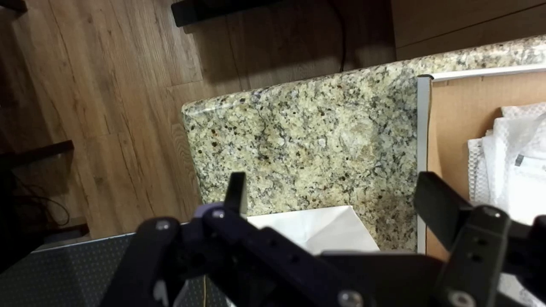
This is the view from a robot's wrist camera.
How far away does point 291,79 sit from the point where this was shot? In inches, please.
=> Somewhere near 48.8 in.
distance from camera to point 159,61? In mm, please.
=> Its depth is about 1217 mm.
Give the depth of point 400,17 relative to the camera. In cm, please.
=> Depth: 108.2 cm.
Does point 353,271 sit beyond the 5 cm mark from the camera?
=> Yes.
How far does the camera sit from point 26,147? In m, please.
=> 1.263 m or so.
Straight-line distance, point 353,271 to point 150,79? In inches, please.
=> 50.8 in or so.
